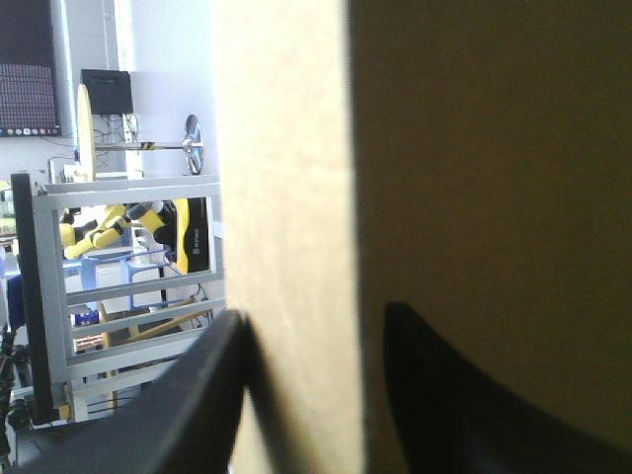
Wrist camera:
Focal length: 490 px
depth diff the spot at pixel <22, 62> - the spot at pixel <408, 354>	3.595 metres
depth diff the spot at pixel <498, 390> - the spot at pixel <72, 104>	-3.791 metres
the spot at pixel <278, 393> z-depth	0.106 metres
